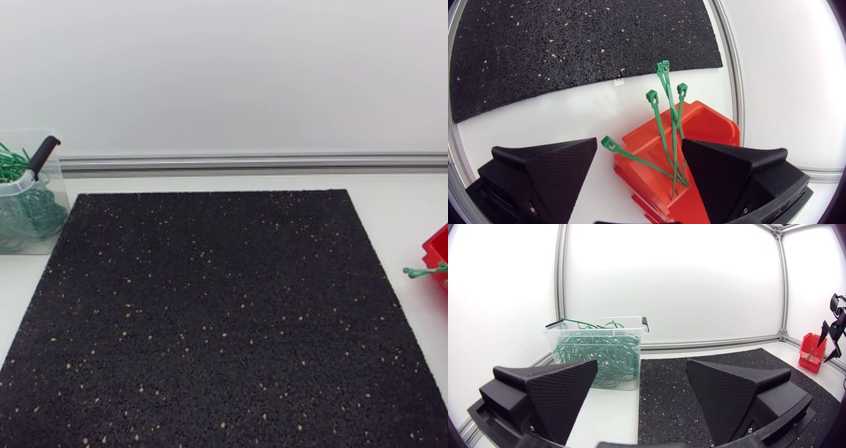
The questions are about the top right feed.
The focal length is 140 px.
What's the distance to the point at (613, 58) from the camera position?
approximately 18cm

Let me know the depth of the point at (647, 6).
approximately 21cm

Camera distance of the point at (700, 17)?
approximately 30cm

What's the distance to the point at (624, 6) from the camera position?
approximately 19cm

Is the point at (623, 194) or the point at (590, 72) the nearer one?
the point at (590, 72)

Quick sanity check: the point at (541, 54) more than 6cm out from the camera? Reply YES or NO.
YES

